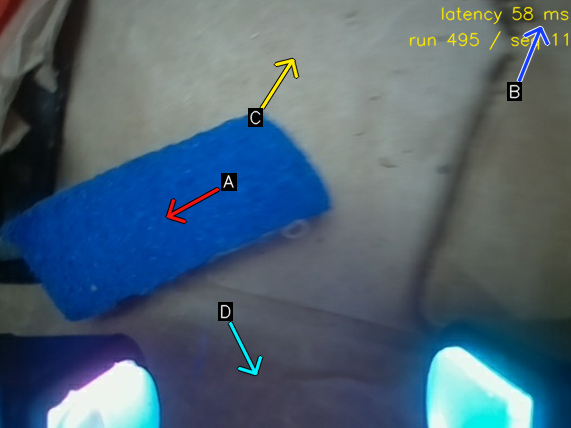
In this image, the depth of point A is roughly 76 millimeters.
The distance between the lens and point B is 84 millimeters.
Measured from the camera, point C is 92 millimeters away.
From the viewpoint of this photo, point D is 95 millimeters away.
